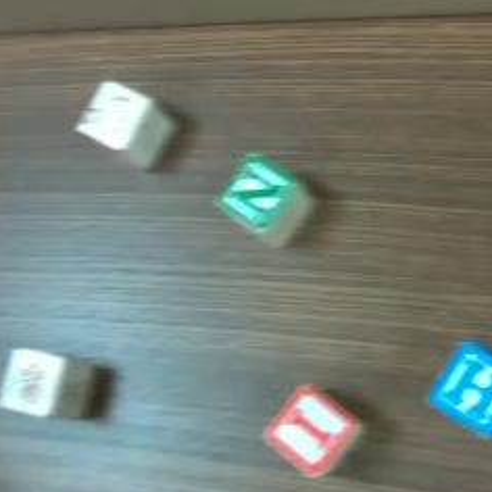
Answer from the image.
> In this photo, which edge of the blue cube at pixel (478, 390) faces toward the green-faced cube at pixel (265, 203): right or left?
left
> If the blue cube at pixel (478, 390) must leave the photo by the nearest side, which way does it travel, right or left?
right
